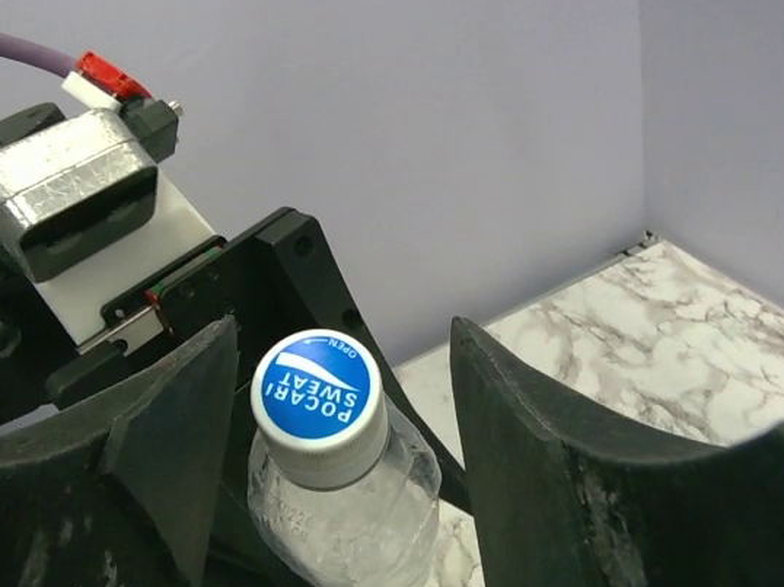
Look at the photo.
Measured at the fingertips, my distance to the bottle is 3.6 centimetres.
